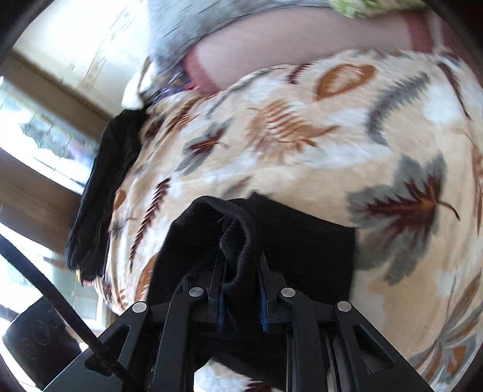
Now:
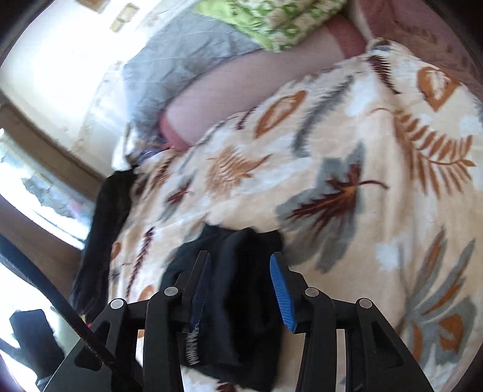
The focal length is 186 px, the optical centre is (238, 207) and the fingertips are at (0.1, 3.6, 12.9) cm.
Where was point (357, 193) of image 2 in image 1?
[435, 212]
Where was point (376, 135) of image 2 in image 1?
[458, 158]
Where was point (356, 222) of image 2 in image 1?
[429, 242]
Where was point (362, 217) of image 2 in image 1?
[434, 239]
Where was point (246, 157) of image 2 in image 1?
[305, 119]
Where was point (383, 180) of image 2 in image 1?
[457, 209]
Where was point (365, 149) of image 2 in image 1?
[445, 166]
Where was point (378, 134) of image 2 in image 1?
[460, 158]
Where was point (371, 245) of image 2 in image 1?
[435, 270]
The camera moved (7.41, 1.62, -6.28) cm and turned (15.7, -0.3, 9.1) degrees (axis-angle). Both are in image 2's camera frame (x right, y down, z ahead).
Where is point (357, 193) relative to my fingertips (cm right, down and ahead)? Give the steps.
Match in image 1: (435, 212)
Lens distortion: too large to triangulate
Depth ≈ 16.8 cm
Right of the camera ≈ 12.7 cm
Down from the camera ≈ -1.5 cm
From the fingertips = (right, down, depth) − fingertips = (12.7, -1.5, 16.8) − (0.1, 3.6, 12.9) = (12.6, -5.1, 3.9) cm
Between the fingers? no
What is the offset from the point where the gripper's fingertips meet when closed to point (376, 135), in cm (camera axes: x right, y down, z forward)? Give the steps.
Match in image 1: (458, 158)
Lens distortion: too large to triangulate
Depth ≈ 16.0 cm
Right of the camera ≈ 16.2 cm
Down from the camera ≈ -8.5 cm
From the fingertips = (right, down, depth) − fingertips = (16.2, -8.5, 16.0) − (0.1, 3.6, 12.9) = (16.1, -12.1, 3.1) cm
Between the fingers? no
